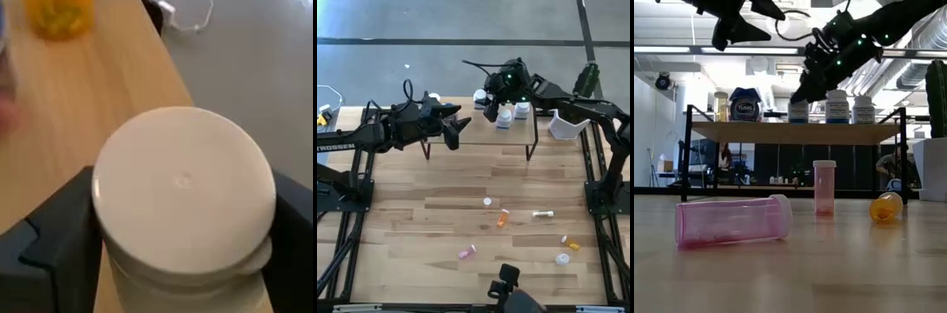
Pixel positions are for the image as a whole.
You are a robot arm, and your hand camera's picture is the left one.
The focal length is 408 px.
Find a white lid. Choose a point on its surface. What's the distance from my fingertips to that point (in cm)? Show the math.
Where the fingertips would meet: at (178, 181), depth ≈ 10.9 cm
White lid: at (184, 194), depth ≈ 8.1 cm
Ahead = object depth - fingertip depth = 8.1 - 10.9 = -2.8 cm
Right of the fingertips ≈ -0.2 cm
Down from the fingertips ≈ -0.2 cm
Distance = √(ahead² + right² + down²) = √((-2.8)² + (-0.2)² + (-0.2)²) = 2.8 cm
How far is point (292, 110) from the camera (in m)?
1.53
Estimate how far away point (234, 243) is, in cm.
7.6
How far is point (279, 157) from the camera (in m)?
1.40
